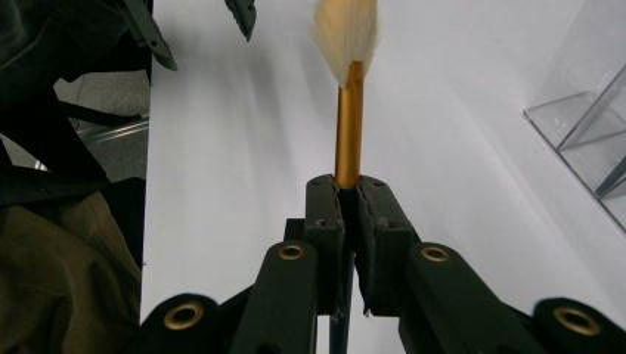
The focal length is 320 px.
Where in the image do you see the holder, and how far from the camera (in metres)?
(591, 133), 0.194 metres

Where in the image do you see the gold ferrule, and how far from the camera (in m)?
(349, 126), 0.092 m

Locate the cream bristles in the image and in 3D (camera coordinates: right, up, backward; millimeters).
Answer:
(347, 34), at (10, 39, -87)

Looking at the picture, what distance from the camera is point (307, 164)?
10.07 inches

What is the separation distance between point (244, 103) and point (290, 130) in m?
0.060

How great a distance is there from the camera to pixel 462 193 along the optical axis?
222 mm

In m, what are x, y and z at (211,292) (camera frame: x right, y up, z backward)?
(-0.067, -0.077, -0.214)

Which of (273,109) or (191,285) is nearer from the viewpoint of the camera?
(191,285)

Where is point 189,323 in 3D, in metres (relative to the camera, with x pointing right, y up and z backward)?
(-0.021, -0.025, -0.055)

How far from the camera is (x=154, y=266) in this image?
231mm

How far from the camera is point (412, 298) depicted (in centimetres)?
6.9

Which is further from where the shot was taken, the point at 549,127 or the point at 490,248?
the point at 549,127

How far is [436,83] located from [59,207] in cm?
42.3

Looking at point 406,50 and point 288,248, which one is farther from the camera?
point 406,50

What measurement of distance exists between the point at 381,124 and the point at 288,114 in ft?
0.271

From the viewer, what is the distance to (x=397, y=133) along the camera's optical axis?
0.843 ft

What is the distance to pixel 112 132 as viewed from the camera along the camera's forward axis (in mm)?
1234

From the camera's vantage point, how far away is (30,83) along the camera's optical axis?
317 mm

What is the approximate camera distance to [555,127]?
219 millimetres

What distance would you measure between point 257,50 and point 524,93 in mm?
255
